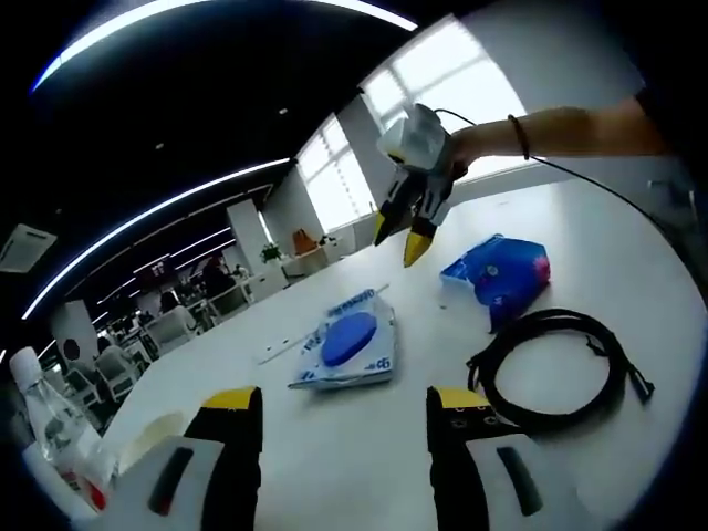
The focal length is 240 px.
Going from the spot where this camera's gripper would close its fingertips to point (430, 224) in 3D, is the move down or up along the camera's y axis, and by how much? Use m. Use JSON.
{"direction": "up", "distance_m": 0.121}

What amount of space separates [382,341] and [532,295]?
0.181m

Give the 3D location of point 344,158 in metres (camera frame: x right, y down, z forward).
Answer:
(-0.087, -1.935, 3.367)

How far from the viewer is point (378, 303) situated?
34.9 cm

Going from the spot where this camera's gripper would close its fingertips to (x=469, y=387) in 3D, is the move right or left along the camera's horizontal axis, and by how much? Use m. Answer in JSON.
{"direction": "right", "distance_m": 0.089}

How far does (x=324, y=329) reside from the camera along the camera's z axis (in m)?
0.358

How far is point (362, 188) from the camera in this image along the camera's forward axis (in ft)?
11.019

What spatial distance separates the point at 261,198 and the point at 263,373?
610.6cm

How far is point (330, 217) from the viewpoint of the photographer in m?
4.237

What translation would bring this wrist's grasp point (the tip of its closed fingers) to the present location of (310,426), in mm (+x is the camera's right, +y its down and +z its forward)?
(-33, 79, 57)

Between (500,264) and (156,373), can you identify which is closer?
(500,264)

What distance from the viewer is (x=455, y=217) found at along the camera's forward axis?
0.976 metres

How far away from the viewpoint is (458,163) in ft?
0.875

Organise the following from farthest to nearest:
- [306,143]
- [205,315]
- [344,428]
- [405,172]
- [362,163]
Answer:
[306,143] → [362,163] → [205,315] → [405,172] → [344,428]

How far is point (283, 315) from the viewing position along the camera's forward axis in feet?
1.884

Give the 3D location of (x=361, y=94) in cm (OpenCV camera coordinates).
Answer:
(15.4, -258.2, 250.2)

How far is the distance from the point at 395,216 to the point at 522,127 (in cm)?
25.1

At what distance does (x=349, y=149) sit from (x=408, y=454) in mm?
3739

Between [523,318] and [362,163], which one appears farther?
[362,163]

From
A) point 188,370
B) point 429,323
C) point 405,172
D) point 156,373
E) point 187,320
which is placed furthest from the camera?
point 187,320

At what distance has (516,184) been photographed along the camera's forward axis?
1.660 metres

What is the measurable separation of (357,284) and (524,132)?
1.571 feet

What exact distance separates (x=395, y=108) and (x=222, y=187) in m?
3.695

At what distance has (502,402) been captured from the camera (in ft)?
0.363

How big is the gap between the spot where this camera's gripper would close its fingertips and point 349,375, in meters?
0.096

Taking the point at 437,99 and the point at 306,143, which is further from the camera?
the point at 306,143

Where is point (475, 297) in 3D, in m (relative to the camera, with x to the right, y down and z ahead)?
(0.130, 0.016, 0.220)
